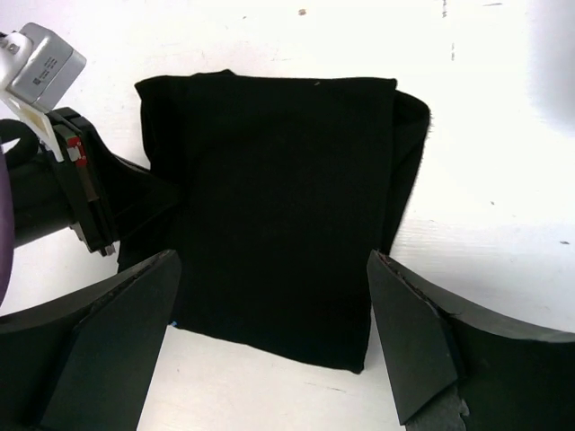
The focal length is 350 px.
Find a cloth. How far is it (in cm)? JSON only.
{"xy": [294, 171], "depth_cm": 29.9}
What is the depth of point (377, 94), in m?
0.276
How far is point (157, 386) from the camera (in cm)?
38.3
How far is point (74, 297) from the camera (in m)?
0.093
